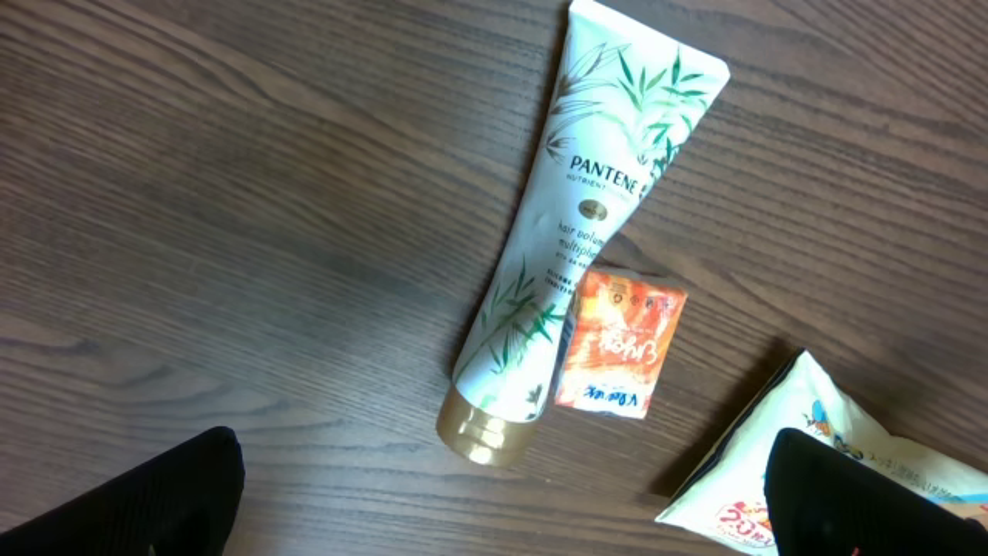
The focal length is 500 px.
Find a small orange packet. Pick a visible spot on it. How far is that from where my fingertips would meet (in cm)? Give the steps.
Where the fingertips would meet: at (490, 456), depth ~ 9.5 cm
Small orange packet: at (625, 309), depth ~ 24.6 cm
Ahead = object depth - fingertip depth = 24.6 - 9.5 = 15.1 cm
Right of the fingertips ~ 6.5 cm
Down from the fingertips ~ -1.9 cm
Straight-line distance = sqrt(ahead**2 + right**2 + down**2) = sqrt(15.1**2 + 6.5**2 + (-1.9)**2) = 16.5 cm
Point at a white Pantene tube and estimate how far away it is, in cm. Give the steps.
Location: (639, 84)
Opposite edges: (456, 450), (654, 31)
Size in the image = sqrt((654 - 456)**2 + (450 - 31)**2) = 463 px
Real size ~ 20.9 cm
Depth = focal length * real size / size in the image = 500 * 20.9 / 463 = 22.6 cm
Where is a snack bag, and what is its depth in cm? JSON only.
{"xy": [718, 508], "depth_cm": 29.5}
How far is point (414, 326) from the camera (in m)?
0.268
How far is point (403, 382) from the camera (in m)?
0.278
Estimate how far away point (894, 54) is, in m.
0.248
